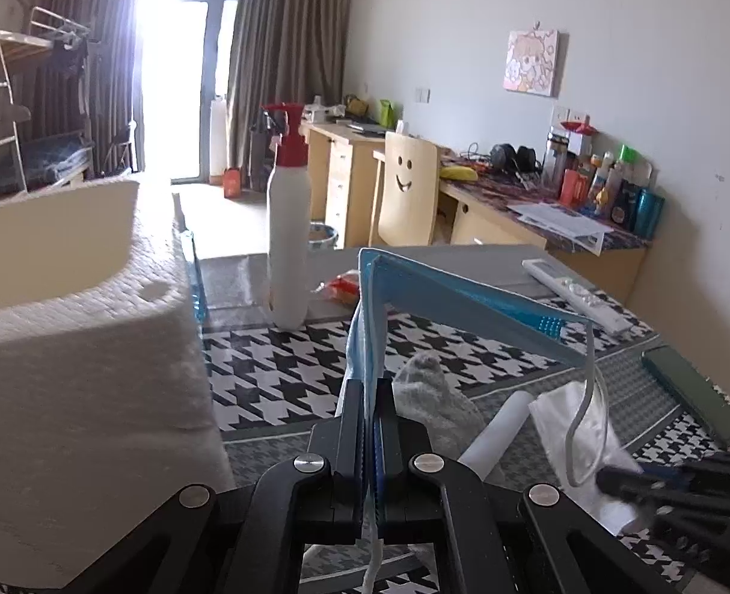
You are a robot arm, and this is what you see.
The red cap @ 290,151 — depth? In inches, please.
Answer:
11.2 inches
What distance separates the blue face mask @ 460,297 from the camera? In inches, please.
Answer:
4.9 inches
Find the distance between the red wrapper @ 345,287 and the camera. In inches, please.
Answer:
15.3 inches
